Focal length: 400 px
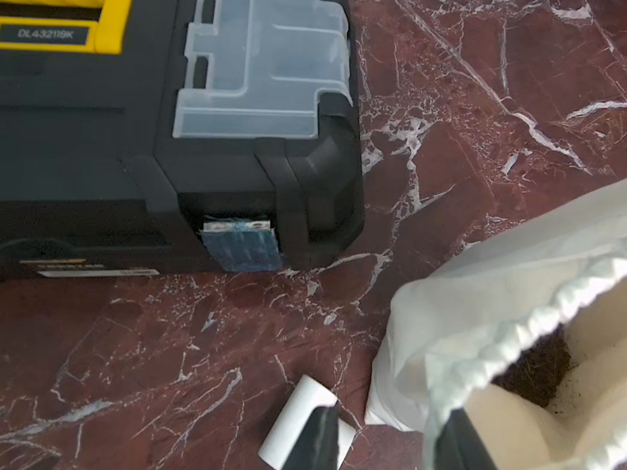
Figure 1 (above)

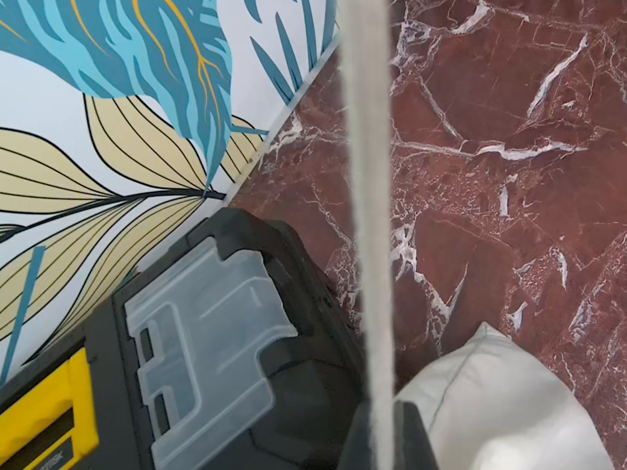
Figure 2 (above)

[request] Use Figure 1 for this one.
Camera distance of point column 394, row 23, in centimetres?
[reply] 49.5
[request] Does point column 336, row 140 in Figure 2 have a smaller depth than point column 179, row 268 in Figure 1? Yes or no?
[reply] no
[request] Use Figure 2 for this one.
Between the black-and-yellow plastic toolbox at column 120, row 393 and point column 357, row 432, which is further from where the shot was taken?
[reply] black-and-yellow plastic toolbox at column 120, row 393
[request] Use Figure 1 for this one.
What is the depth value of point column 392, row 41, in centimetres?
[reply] 48.7
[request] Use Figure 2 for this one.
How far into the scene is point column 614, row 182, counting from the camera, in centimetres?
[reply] 35.7
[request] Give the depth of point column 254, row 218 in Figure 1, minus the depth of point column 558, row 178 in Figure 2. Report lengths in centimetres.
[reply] -11.7
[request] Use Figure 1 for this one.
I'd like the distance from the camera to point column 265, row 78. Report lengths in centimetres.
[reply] 24.9
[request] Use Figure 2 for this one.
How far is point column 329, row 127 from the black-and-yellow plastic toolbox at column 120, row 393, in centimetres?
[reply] 38.0
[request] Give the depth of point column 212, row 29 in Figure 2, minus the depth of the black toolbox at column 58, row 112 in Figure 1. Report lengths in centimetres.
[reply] 28.3
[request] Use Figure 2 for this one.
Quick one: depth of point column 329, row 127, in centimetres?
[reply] 56.2
